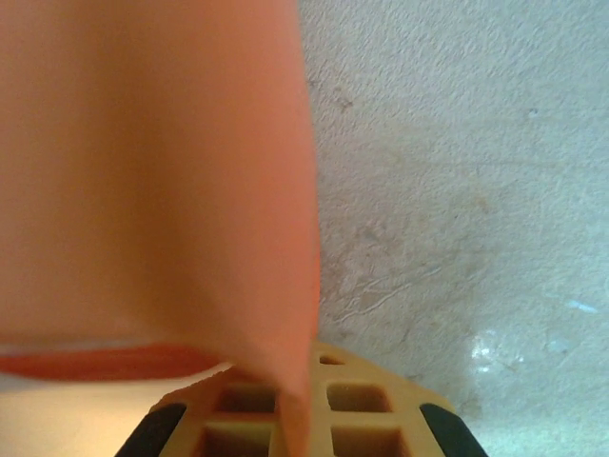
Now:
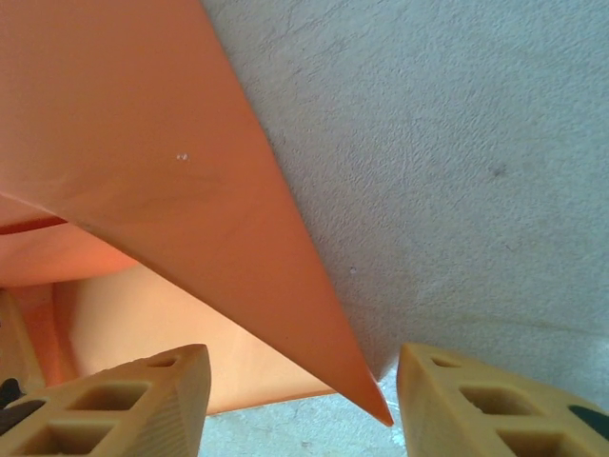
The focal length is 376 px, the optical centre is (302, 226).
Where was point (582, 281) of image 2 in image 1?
out of view
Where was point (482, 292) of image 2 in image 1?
out of view
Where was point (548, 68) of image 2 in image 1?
out of view
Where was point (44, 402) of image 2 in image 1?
on the gripper
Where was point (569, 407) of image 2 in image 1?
on the gripper
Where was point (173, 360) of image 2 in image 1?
on the gripper
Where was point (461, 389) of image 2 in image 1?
on the gripper
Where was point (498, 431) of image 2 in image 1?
on the gripper
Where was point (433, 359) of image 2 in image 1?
on the gripper
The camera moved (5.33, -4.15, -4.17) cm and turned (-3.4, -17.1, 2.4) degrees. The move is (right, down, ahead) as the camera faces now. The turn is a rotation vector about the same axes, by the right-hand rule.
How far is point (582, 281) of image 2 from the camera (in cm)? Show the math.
In image 1: out of view, so can't triangulate
Depth by eye ~ 7.7 cm
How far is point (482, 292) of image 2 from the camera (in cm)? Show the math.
In image 1: out of view, so can't triangulate
Depth by eye ~ 8.7 cm
